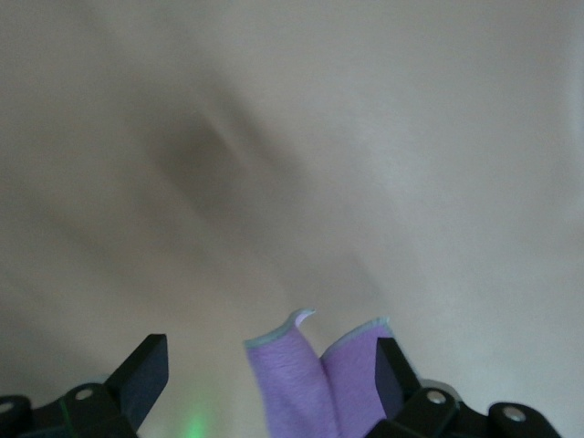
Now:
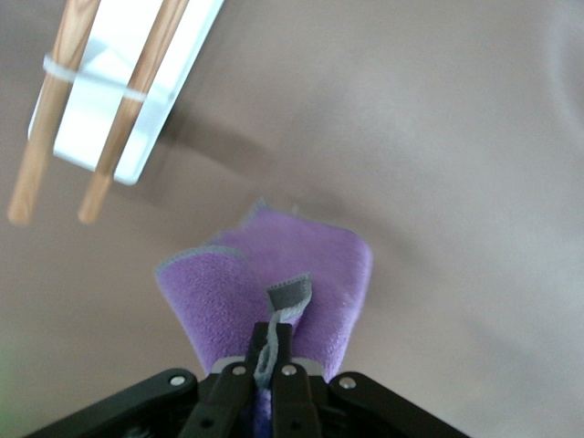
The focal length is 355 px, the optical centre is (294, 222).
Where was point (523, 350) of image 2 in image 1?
[422, 376]
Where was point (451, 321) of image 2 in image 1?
[360, 305]
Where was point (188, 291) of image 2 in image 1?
moved
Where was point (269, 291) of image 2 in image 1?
moved
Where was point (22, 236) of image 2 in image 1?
out of view
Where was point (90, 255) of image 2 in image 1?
out of view
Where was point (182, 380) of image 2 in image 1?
on the gripper
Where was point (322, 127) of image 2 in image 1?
out of view
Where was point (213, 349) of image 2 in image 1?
moved
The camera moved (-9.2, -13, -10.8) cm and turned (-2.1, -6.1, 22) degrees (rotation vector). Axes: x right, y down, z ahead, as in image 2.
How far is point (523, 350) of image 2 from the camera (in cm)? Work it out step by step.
Match in image 1: (422, 376)
Lens distortion: small
With the camera's turn undone = (422, 376) rotated by (2.1, 6.1, -22) degrees = (513, 300)
Parallax in y = 300 - 350 = -50 px
Pixels from centre = 300 - 222 = 78 px
Depth = (focal length × move down - pixels from centre × move ahead) / parallax = (355 × (-13) - 78 × (-10.8)) / (-50) = (-4615 - (-842.4)) / (-50) = -3772.6 / (-50) = 75.5 cm
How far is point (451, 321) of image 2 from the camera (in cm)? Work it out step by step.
Match in image 1: (360, 305)
Lens distortion: small
With the camera's turn undone = (360, 305) rotated by (2.1, 6.1, -22) degrees = (423, 255)
Parallax in y = 255 - 321 = -66 px
Pixels from centre = 255 - 222 = 33 px
Depth = (focal length × move down - pixels from centre × move ahead) / parallax = (355 × (-13) - 33 × (-10.8)) / (-66) = (-4615 - (-356.4)) / (-66) = -4258.6 / (-66) = 64.5 cm
